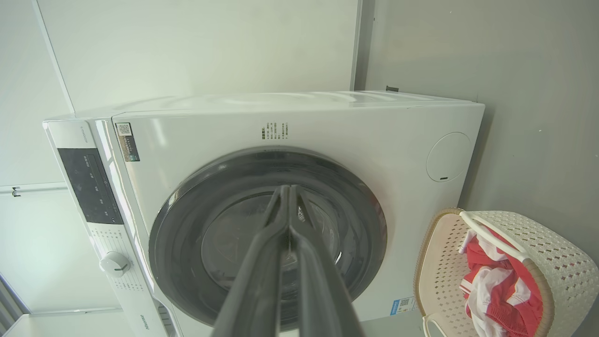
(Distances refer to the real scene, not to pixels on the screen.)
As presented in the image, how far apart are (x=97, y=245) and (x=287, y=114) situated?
0.514 metres

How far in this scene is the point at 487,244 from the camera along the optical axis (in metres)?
0.437

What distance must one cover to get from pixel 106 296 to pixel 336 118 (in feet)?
7.084

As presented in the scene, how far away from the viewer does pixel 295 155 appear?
40.8 centimetres

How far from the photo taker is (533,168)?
1.306ft

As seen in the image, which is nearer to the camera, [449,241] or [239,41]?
[449,241]

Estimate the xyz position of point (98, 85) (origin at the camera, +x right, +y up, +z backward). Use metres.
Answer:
(-0.952, 0.474, -1.052)

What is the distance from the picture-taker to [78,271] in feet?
4.986

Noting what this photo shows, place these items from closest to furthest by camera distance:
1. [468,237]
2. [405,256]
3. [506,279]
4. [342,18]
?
[506,279]
[468,237]
[405,256]
[342,18]

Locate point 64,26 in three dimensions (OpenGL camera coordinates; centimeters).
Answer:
(-102.7, 69.4, -93.2)

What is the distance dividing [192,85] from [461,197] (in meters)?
1.173

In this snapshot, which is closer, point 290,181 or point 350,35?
point 290,181

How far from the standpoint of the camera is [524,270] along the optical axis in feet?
1.157

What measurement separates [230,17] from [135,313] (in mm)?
1147

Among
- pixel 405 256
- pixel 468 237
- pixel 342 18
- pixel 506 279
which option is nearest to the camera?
pixel 506 279

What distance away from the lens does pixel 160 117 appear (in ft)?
1.222

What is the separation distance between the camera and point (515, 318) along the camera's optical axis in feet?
1.200

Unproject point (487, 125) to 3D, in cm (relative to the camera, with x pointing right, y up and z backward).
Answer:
(40.5, 13.1, -48.6)

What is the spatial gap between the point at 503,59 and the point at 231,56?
1.008 m

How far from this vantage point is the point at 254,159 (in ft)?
1.311

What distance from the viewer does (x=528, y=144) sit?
1.331ft

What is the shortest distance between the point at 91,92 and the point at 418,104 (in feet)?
4.595

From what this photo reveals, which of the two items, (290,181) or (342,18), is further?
(342,18)
